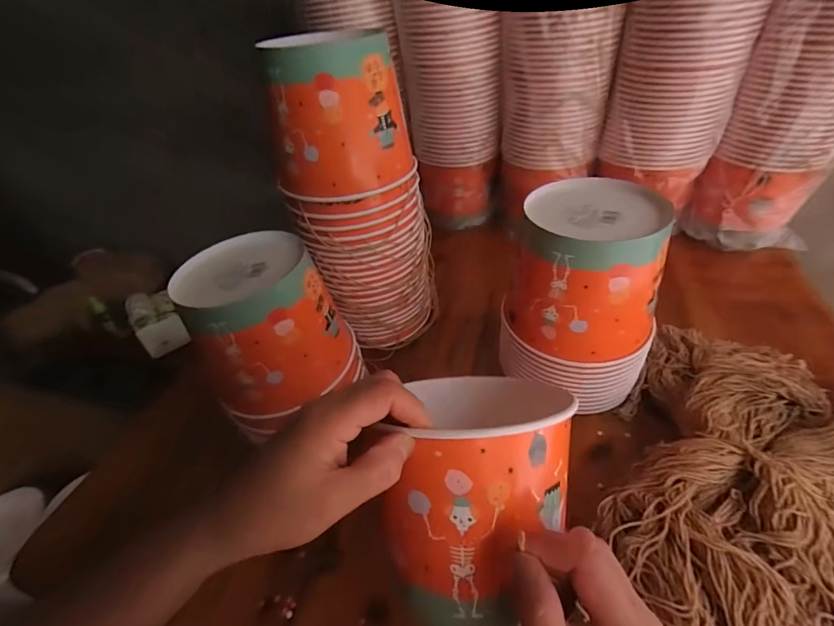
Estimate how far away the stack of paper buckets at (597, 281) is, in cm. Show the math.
Edges: (630, 181), (581, 415)
Actual size ≈ 25.6 cm
Size in pixels = √((630 - 581)² + (415 - 181)²) = 239 px
Focal length ≈ 390 px
Distance = focal length · actual size / size in pixels = 390 · 25.6 / 239 = 41.8 cm
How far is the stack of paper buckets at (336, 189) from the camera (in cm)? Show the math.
Edges: (316, 31), (386, 349)
Actual size ≈ 40.1 cm
Size in pixels = √((386 - 316)² + (349 - 31)²) = 326 px
Distance = focal length · actual size / size in pixels = 390 · 40.1 / 326 = 48.0 cm
